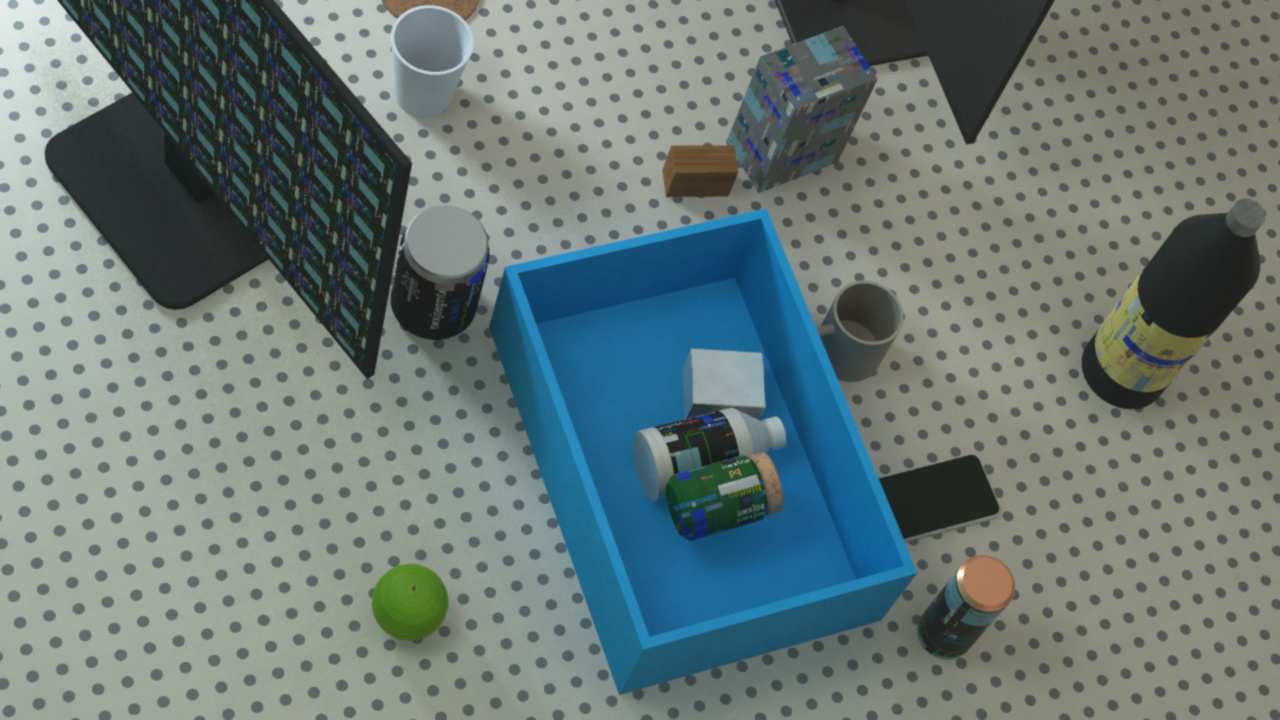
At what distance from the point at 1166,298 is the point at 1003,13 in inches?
11.85

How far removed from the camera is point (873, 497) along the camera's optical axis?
212.4 cm

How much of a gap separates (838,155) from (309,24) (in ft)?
1.792

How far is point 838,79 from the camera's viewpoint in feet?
7.453

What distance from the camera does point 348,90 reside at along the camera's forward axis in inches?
71.45

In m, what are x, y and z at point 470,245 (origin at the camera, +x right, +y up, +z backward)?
(-0.153, 0.104, -2.156)

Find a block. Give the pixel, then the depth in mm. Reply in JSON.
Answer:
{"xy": [700, 171], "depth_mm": 2326}

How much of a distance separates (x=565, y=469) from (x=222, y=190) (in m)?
0.400

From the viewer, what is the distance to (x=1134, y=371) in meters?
2.283

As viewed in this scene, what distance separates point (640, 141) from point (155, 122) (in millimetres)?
476

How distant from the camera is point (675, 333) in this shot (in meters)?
2.291

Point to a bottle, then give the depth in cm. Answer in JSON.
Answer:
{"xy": [700, 445], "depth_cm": 216.8}

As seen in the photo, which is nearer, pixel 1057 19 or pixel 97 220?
pixel 97 220

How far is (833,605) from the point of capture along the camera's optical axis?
82.45 inches

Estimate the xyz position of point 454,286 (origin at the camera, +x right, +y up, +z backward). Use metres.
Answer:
(-0.168, 0.066, -2.154)

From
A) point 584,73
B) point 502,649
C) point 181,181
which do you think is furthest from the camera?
point 584,73

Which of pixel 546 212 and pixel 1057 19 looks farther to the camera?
pixel 1057 19

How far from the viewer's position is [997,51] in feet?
7.262

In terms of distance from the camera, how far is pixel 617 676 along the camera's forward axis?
6.924 ft
